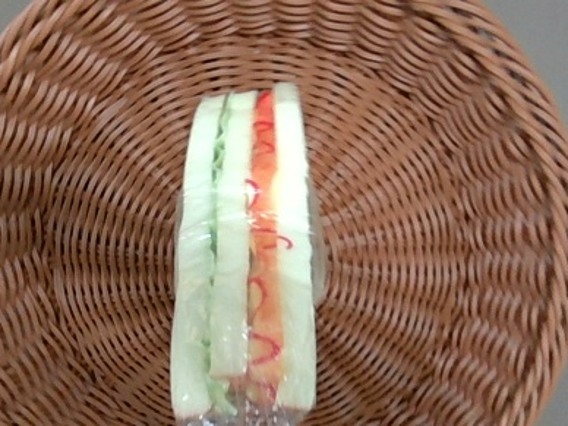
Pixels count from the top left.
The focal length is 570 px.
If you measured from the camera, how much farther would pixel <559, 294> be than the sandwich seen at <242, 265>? About 4.4 centimetres.
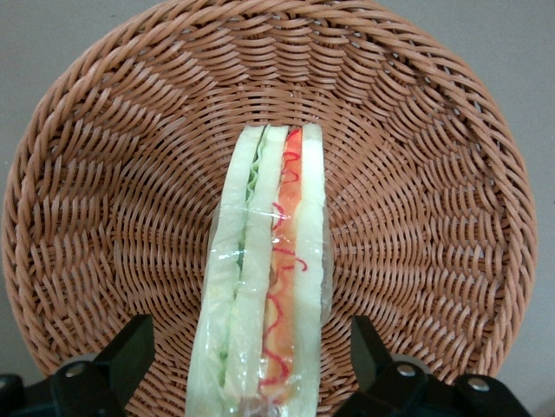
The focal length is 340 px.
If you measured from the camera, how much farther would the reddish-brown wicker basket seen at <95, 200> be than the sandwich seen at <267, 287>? About 7.4 centimetres.
